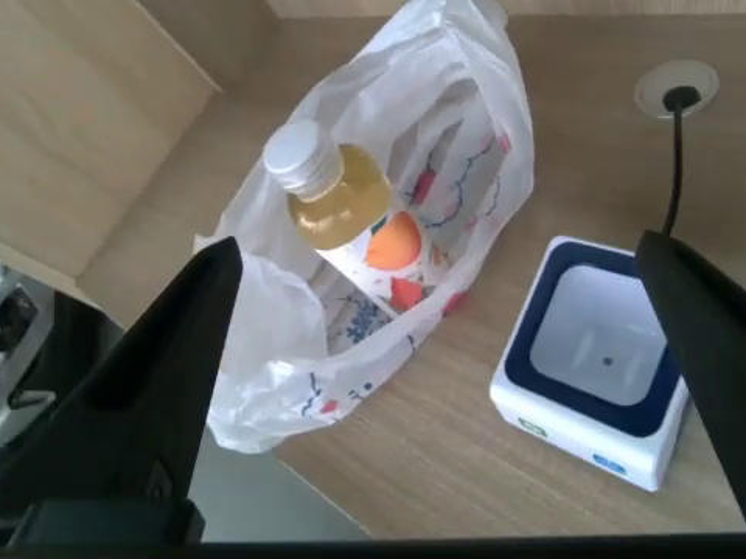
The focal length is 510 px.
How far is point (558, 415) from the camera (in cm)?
27.3
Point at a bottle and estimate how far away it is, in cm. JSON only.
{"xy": [359, 227], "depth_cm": 30.3}
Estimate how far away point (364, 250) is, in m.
0.316
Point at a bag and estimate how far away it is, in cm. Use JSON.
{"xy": [421, 101], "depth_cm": 47.0}
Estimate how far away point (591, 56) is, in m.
0.471
